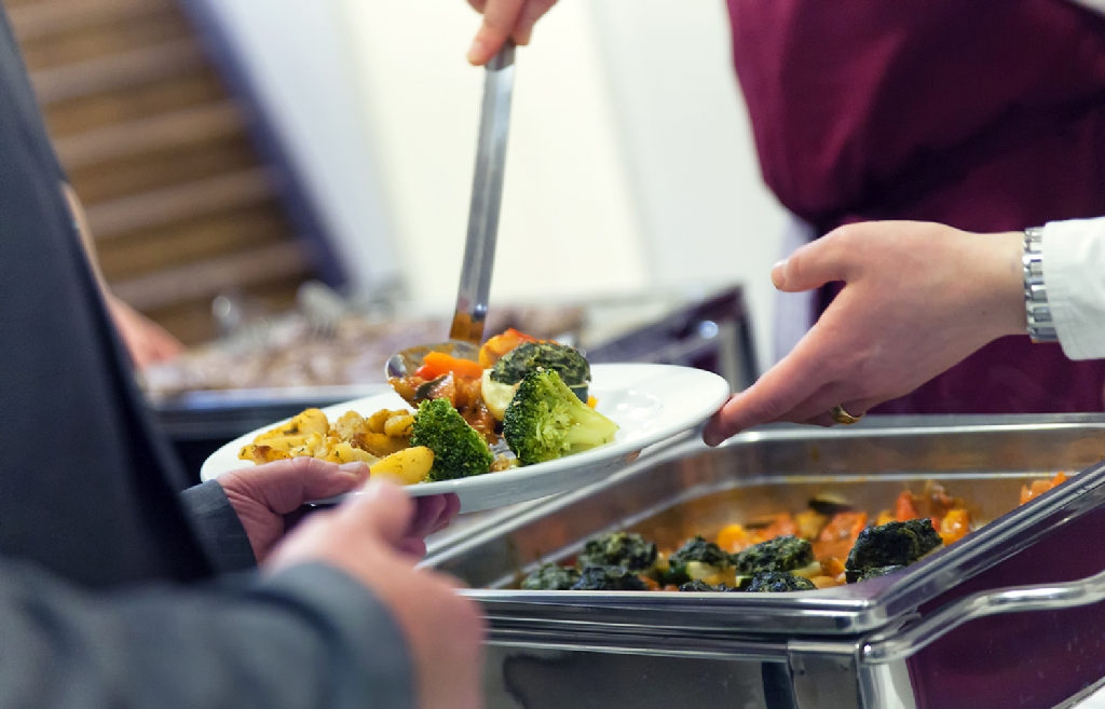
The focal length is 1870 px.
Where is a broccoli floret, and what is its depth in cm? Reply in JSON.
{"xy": [551, 421], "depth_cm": 96.5}
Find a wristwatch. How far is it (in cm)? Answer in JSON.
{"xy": [1037, 288], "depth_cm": 98.9}
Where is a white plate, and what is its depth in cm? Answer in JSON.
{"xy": [619, 399], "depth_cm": 105.7}
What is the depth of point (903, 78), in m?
1.177
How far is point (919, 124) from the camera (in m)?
1.183
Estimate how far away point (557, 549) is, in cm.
116.0
